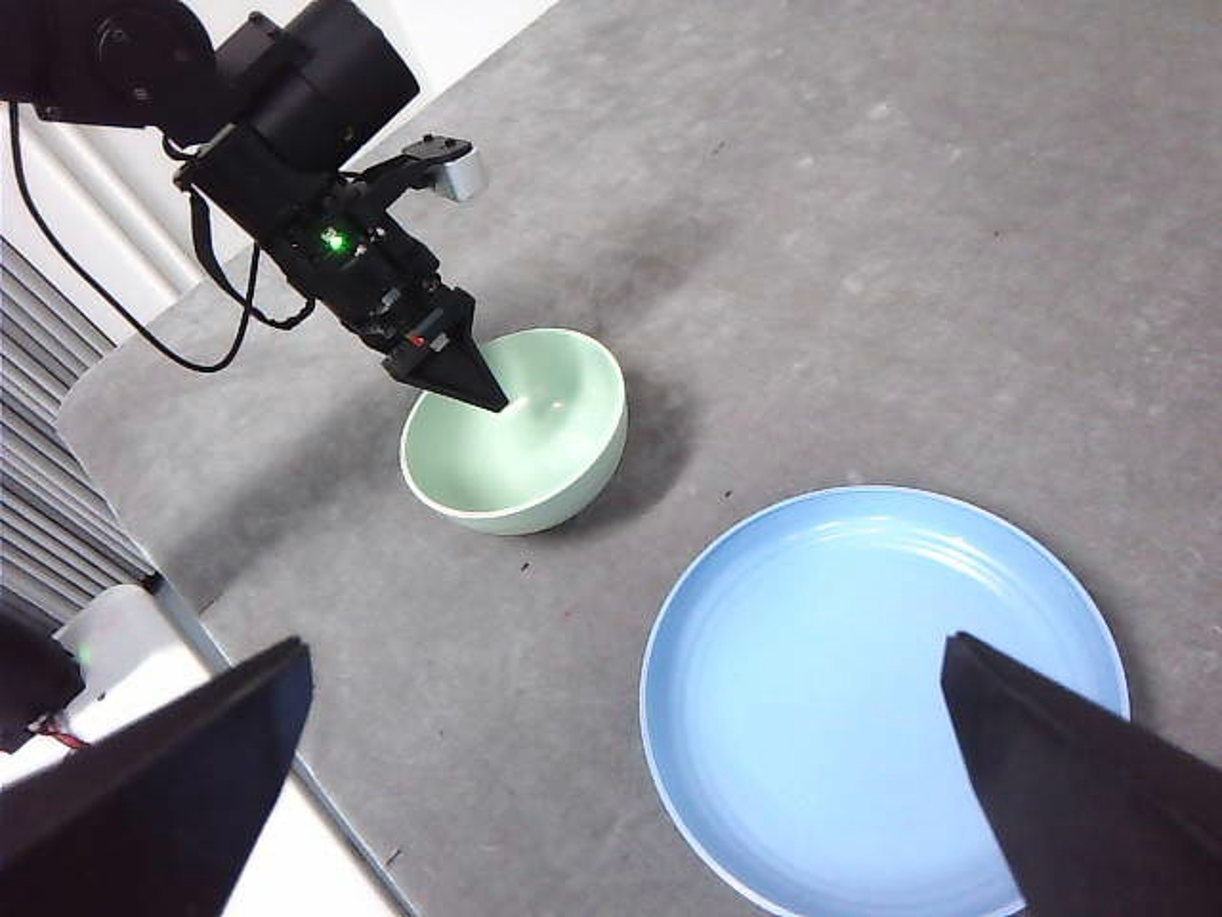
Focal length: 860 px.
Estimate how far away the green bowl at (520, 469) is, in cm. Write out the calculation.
Actual size ≈ 13.5 cm
Edge pixels: (435, 509), (613, 359)
Apparent size = sqrt((613 - 435)^2 + (509 - 359)^2) = 233 px
Distance = focal length * actual size / apparent size = 860 * 13.5 / 233 = 49.8 cm
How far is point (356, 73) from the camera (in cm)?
38.5
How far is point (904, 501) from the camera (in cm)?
41.8
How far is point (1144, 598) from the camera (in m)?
0.381
